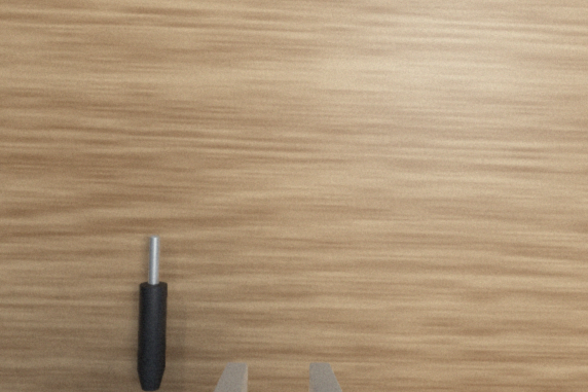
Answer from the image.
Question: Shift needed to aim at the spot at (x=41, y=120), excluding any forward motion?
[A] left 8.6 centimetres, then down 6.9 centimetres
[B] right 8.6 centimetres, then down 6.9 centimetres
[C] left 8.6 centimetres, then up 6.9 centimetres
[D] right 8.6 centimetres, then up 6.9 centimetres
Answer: C

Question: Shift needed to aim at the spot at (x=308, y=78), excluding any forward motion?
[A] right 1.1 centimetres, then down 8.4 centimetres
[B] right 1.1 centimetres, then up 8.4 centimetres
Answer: B

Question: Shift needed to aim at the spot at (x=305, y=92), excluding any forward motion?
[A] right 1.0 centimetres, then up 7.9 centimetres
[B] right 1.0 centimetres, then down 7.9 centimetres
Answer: A

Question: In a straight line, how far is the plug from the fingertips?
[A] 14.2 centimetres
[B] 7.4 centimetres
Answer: B

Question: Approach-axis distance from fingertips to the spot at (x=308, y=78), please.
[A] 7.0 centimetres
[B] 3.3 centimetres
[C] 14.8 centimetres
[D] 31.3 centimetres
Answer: A

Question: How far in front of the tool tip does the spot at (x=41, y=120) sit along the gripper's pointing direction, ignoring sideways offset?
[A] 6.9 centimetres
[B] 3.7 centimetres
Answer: A

